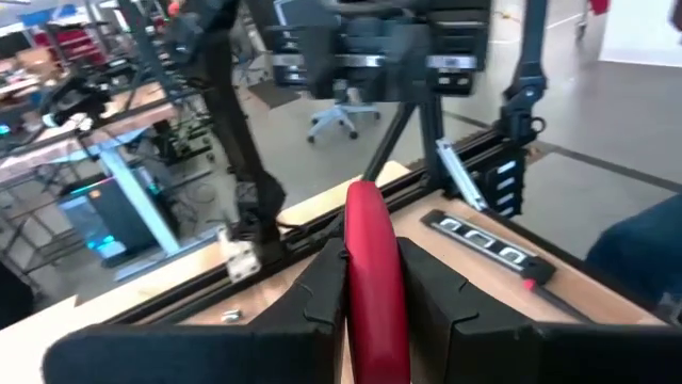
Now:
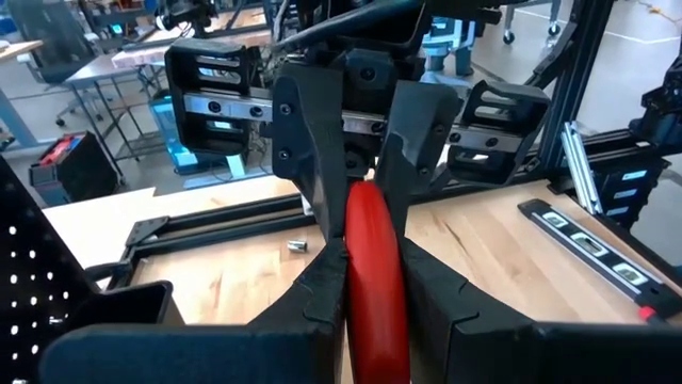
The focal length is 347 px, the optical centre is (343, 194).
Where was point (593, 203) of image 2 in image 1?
[477, 201]
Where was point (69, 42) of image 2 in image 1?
out of view
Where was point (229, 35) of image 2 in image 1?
[129, 116]
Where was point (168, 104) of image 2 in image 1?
[78, 197]
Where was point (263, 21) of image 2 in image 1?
[162, 96]
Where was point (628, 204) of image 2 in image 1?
[511, 190]
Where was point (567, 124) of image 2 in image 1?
[438, 141]
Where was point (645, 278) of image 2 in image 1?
[524, 255]
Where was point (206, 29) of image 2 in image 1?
[102, 115]
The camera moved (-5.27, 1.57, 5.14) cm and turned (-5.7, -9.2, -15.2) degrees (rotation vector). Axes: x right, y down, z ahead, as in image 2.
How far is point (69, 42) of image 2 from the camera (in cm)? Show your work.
Match in image 1: out of view, so can't triangulate
Estimated depth ≈ 323.1 cm
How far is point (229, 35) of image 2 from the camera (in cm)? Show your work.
Match in image 1: (129, 116)
Lens distortion: small
Without the rotation = (129, 116) rotated by (5.7, 9.2, 15.2) degrees = (224, 42)
Parallax in y = 42 − 35 = 7 px, too small to triangulate
Estimated depth ≈ 175.9 cm
